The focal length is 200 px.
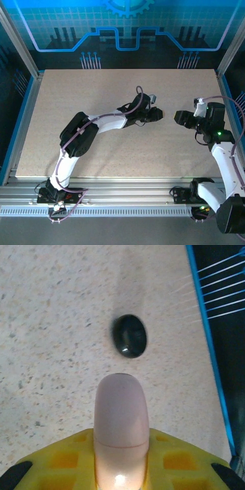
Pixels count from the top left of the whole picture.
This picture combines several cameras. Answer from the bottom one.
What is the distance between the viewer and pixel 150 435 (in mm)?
79

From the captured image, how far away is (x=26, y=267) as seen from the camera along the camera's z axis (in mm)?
155

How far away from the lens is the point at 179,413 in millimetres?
309

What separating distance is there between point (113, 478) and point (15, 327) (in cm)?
12.8

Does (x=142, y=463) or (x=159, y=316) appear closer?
(x=142, y=463)

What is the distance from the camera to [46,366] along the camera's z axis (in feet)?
0.518

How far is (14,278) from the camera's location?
5.77 inches

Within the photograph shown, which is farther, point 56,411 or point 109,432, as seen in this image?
point 56,411

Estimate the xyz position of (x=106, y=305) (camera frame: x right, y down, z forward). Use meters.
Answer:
(-0.017, -0.068, 0.217)

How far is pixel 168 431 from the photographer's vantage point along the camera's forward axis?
28.0 centimetres

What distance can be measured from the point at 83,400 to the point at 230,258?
43.7 cm

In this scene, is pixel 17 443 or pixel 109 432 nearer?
pixel 109 432

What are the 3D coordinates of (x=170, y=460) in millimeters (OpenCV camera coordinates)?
(16, 31, 67)

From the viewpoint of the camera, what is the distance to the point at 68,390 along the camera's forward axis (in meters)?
0.171

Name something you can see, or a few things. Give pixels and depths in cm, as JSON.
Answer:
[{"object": "pink charging case", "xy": [121, 418], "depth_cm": 6.6}, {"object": "table", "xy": [31, 347], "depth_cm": 15.1}]

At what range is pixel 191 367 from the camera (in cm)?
36.0

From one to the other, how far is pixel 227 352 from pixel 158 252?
0.283 m

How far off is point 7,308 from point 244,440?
1.888 ft
